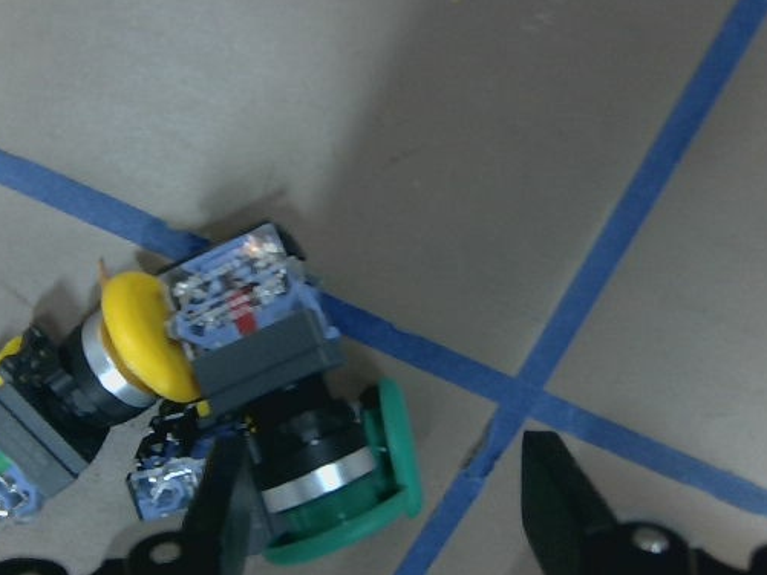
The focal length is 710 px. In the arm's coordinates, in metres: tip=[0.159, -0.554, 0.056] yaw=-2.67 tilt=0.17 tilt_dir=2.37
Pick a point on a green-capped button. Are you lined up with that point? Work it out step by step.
Green-capped button: at (331, 479)
Going straight down, the gripper lands at: (368, 406)
Offset right in the picture ~ -0.011 m
Offset up in the picture ~ -0.008 m
Picture right, in the arm's axes = (cos(yaw), sin(yaw)) = (cos(-2.67), sin(-2.67)) = (-0.891, -0.454)
Picture up, in the arm's axes = (-sin(yaw), cos(yaw)) = (0.454, -0.891)
Move = offset right * picture right + offset up * picture up = -0.011 * (-0.891, -0.454) + (-0.008) * (0.454, -0.891) = (0.006, 0.012) m
Goal = tip + move = (0.159, -0.554) + (0.006, 0.012) = (0.165, -0.542) m
Length of the move = sqrt(0.006**2 + 0.012**2) = 0.013 m
Lined up (within 0.02 m)? 0.013 < 0.02, so yes
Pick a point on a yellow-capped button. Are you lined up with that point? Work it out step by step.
Yellow-capped button: at (141, 335)
Going straight down, the gripper lands at: (368, 406)
Offset right in the picture ~ -0.057 m
Offset up in the picture ~ 0.022 m
Picture right, in the arm's axes = (cos(yaw), sin(yaw)) = (cos(-2.67), sin(-2.67)) = (-0.891, -0.454)
Picture up, in the arm's axes = (-sin(yaw), cos(yaw)) = (0.454, -0.891)
Move = offset right * picture right + offset up * picture up = -0.057 * (-0.891, -0.454) + 0.022 * (0.454, -0.891) = (0.061, 0.006) m
Goal = tip + move = (0.159, -0.554) + (0.061, 0.006) = (0.220, -0.548) m
Length of the move = sqrt(0.061**2 + 0.006**2) = 0.061 m
Lined up (within 0.02 m)? 0.061 >= 0.02, so no
